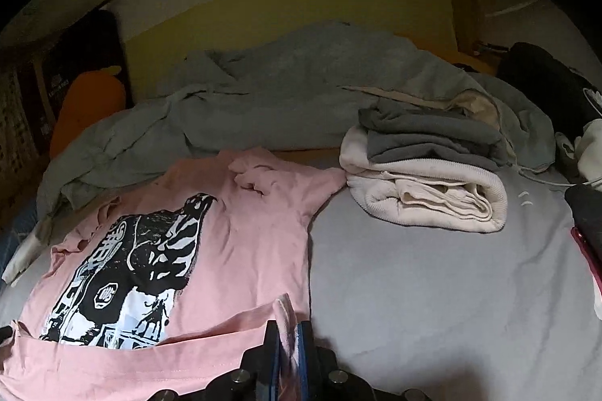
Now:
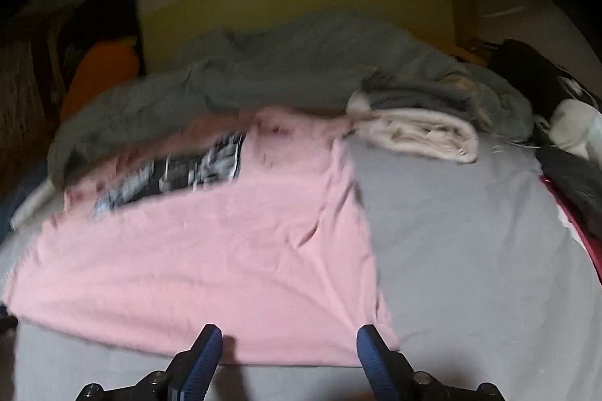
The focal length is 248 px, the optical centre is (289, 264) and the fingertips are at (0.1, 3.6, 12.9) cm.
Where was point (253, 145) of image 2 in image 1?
[216, 216]
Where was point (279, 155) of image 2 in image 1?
[247, 230]
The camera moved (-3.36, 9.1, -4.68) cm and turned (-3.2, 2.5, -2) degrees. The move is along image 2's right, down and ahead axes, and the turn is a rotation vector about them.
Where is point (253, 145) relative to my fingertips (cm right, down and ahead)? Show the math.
Same point in image 1: (216, 216)
Lens distortion: too large to triangulate
Depth ≈ 29.3 cm
Right of the camera ≈ -4.8 cm
Down from the camera ≈ -15.5 cm
Offset = (right, down, depth) - fingertips = (-4.8, -15.5, 29.3) - (0.1, 3.6, 12.9) = (-4.9, -19.1, 16.4) cm
Would closing now pinch that exact spot? no
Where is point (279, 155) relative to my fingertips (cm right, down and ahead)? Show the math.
Same point in image 1: (247, 230)
Lens distortion: too large to triangulate
Depth ≈ 25.5 cm
Right of the camera ≈ -1.2 cm
Down from the camera ≈ -12.0 cm
Offset = (right, down, depth) - fingertips = (-1.2, -12.0, 25.5) - (0.1, 3.6, 12.9) = (-1.3, -15.6, 12.6) cm
Would closing now pinch that exact spot? no
